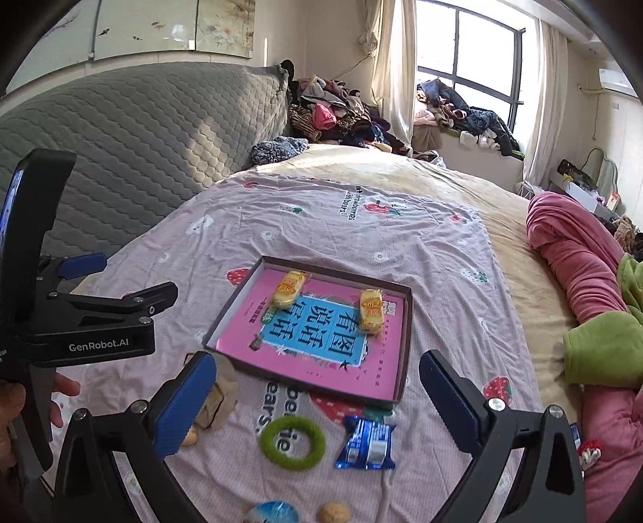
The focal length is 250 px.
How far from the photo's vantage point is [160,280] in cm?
46.8

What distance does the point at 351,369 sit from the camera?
35.2 centimetres

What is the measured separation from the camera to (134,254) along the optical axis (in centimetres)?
51.0

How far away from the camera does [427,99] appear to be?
75.52 inches

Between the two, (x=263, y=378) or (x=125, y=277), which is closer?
(x=263, y=378)

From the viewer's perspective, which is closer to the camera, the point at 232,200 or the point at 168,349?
the point at 168,349

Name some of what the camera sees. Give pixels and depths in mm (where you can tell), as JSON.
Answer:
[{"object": "green ring", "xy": [292, 443]}, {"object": "shallow dark tray", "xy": [407, 346], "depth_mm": 358}, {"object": "blue wrapper", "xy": [367, 443], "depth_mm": 248}, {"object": "pink book", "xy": [322, 362], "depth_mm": 360}]

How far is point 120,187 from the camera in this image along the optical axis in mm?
527

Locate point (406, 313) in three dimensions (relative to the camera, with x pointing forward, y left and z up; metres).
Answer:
(0.419, -0.155, -0.056)

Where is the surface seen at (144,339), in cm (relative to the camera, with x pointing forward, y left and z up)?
(10.7, 9.5, -3.2)

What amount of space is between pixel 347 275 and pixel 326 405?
246mm

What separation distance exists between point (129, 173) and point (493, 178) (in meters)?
3.08

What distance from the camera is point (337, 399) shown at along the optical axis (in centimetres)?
31.7

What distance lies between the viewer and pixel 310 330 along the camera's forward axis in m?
0.40

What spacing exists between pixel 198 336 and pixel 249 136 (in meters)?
1.12

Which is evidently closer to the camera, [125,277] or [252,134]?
[125,277]

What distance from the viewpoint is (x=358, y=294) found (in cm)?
46.3

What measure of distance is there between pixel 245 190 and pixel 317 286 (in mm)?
512
